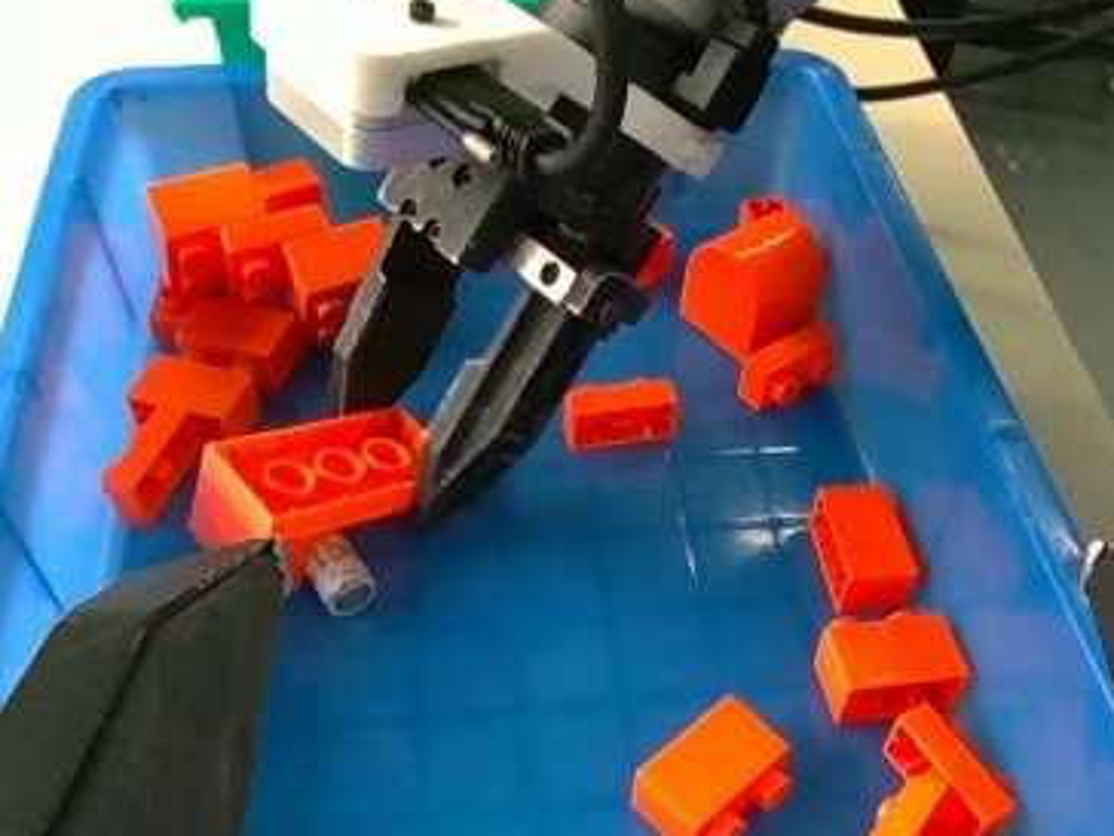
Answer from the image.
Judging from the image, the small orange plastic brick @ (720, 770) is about 3.3 centimetres long.
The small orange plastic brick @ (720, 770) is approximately 2.1 centimetres in width.
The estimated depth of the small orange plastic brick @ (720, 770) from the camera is 25.4 centimetres.
